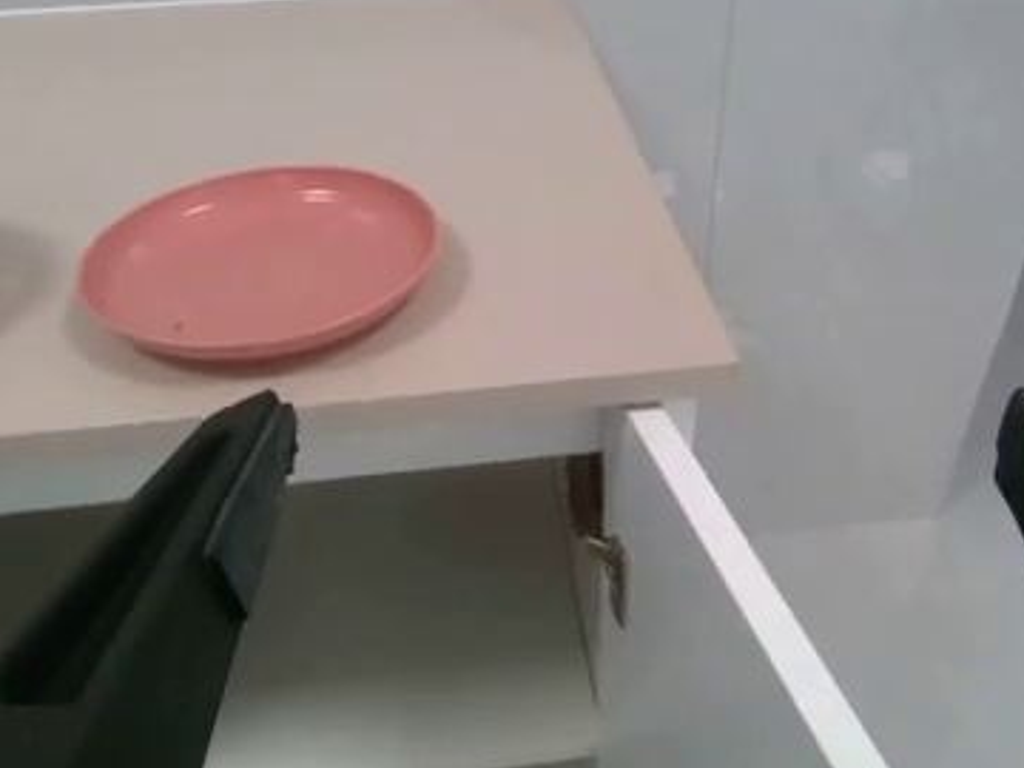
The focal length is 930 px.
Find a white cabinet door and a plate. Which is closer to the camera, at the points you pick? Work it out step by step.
White cabinet door: pixel (775, 698), depth ≈ 32.9 cm
Plate: pixel (263, 254), depth ≈ 48.2 cm
Compare the depths: 32.9 < 48.2
Closer to the camera: white cabinet door
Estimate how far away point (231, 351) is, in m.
0.40
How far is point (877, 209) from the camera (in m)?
1.08
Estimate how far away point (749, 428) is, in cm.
130.4
